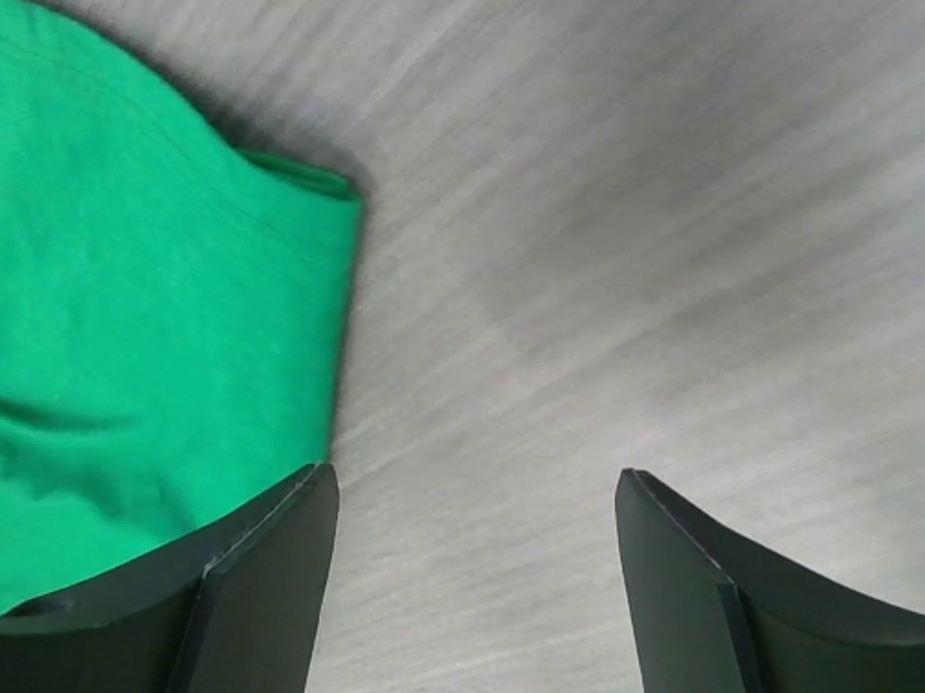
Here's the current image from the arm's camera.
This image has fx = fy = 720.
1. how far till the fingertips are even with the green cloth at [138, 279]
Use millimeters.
Approx. 118 millimeters
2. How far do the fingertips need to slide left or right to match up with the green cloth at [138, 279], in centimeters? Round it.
13 centimeters to the left
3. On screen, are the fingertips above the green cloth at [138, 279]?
No
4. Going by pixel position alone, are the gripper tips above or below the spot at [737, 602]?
Above
